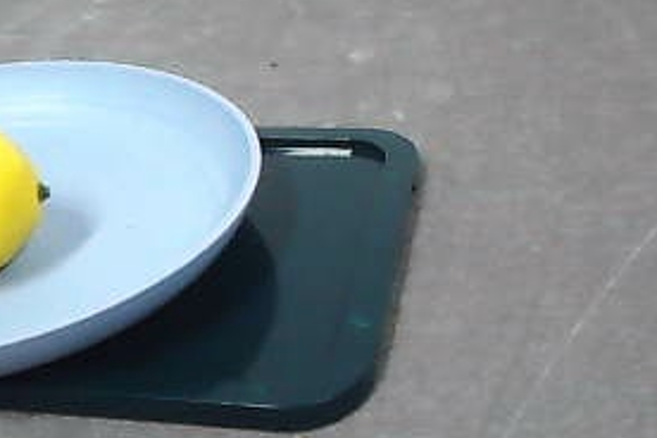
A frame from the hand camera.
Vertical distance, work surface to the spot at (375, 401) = 0.000 m
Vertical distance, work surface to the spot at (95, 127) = 0.016 m
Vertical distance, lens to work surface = 0.207 m
